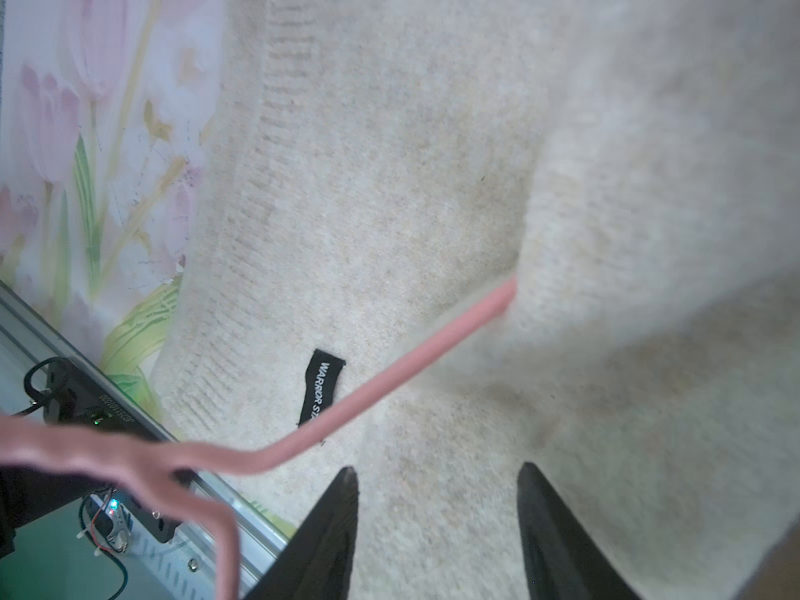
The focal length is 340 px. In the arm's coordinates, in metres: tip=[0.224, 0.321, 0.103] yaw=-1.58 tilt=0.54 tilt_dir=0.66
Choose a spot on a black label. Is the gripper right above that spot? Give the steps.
Black label: at (324, 367)
Going straight down, the gripper lands at: (482, 408)
Gap right in the image ≈ -0.085 m
Gap up in the image ≈ 0.009 m
Image right, in the arm's axes = (cos(yaw), sin(yaw)) = (cos(-1.58), sin(-1.58)) = (-0.009, -1.000)
Image up, in the arm's axes = (-sin(yaw), cos(yaw)) = (1.000, -0.009)
Move = gap right × image right + gap up × image up = -0.085 × (-0.009, -1.000) + 0.009 × (1.000, -0.009) = (0.010, 0.085) m
Target = tip + move = (0.224, 0.321) + (0.010, 0.085) = (0.234, 0.406) m
Distance to move = √(0.010² + 0.085²) = 0.086 m
Lined up (within 0.02 m)? 0.086 ≥ 0.02, so no
